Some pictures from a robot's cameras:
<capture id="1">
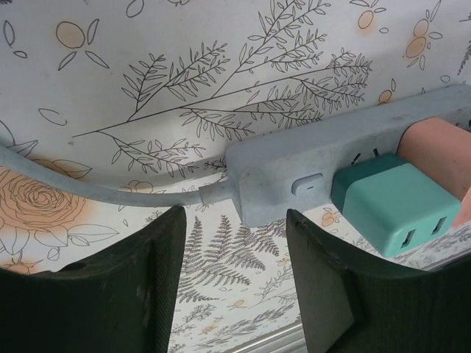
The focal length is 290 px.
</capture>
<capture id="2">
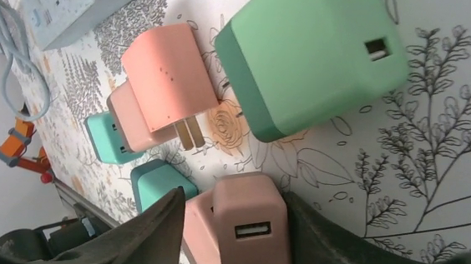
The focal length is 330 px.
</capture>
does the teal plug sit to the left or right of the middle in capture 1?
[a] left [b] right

b

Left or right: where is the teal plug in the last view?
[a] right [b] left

a

